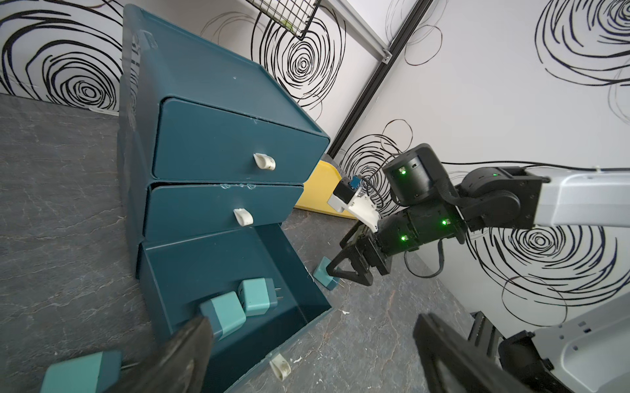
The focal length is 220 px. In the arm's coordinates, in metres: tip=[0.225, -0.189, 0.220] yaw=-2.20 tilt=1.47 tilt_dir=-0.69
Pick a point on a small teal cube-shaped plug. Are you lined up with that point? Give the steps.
Small teal cube-shaped plug: at (257, 291)
Going straight down, the gripper lands: below the image
Gap right in the image: about 0.018 m
Gap up in the image: about 0.135 m
Image right, in the arm's axes = (cos(yaw), sin(yaw)) = (cos(-2.20), sin(-2.20)) = (-0.589, -0.808)
Image up, in the arm's axes = (-sin(yaw), cos(yaw)) = (0.808, -0.589)
Move = gap right * image right + gap up * image up = 0.018 * (-0.589, -0.808) + 0.135 * (0.808, -0.589) = (0.098, -0.094) m
New position = tip + move = (0.225, -0.189) + (0.098, -0.094) = (0.323, -0.283) m
Length of the move = sqrt(0.098^2 + (-0.094)^2) = 0.136 m
Lined up (within 0.02 m)? 0.136 >= 0.02, so no
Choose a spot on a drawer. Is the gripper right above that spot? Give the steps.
Drawer: at (208, 140)
Going straight down, the gripper lands: below the image
Gap right in the image: about -0.092 m
Gap up in the image: about 0.133 m
Image right, in the arm's axes = (cos(yaw), sin(yaw)) = (cos(-2.20), sin(-2.20)) = (-0.589, -0.808)
Image up, in the arm's axes = (-sin(yaw), cos(yaw)) = (0.808, -0.589)
Move = gap right * image right + gap up * image up = -0.092 * (-0.589, -0.808) + 0.133 * (0.808, -0.589) = (0.162, -0.004) m
New position = tip + move = (0.225, -0.189) + (0.162, -0.004) = (0.387, -0.193) m
Length of the move = sqrt(0.162^2 + (-0.004)^2) = 0.162 m
Lined up (within 0.02 m)? 0.162 >= 0.02, so no
